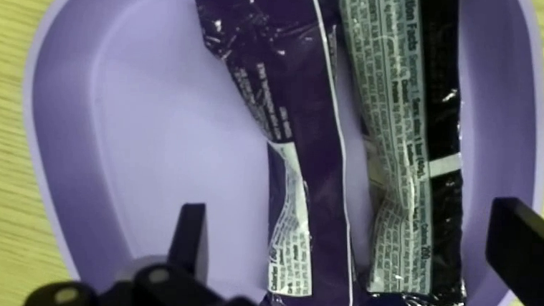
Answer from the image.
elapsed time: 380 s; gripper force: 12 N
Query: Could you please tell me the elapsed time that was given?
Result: The elapsed time given is 380 s.
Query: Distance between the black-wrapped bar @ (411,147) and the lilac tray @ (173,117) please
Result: 9.5 cm
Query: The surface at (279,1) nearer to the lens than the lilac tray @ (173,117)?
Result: yes
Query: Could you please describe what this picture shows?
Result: Looking down past black gripper fingers, the picture shows two shiny wrapped packages, one dark purple and one black with a pale printed panel, lying in a lilac container.
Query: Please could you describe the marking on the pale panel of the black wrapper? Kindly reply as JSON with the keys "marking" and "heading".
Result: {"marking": "small dark printed text", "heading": "Nutrition Facts"}
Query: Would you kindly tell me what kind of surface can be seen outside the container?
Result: It is a pale yellowish surface with a wood-like grain.
